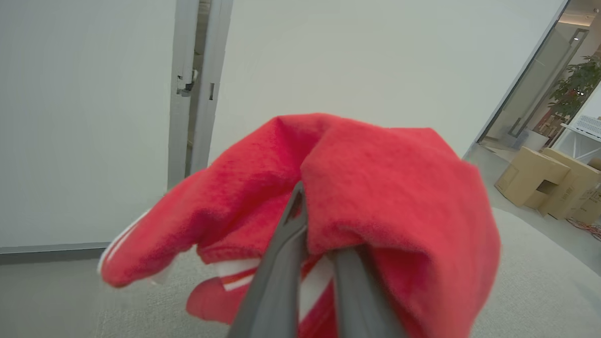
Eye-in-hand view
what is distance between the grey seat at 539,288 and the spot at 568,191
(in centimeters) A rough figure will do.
Best guess: 211 centimeters.
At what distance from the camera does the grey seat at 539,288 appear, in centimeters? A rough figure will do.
The grey seat at 539,288 sits about 48 centimeters away.
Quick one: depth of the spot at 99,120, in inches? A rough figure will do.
Maybe 18 inches.
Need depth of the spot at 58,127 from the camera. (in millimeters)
The depth is 446 millimeters.
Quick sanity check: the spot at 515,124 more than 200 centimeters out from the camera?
Yes.
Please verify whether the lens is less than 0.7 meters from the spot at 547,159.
No.
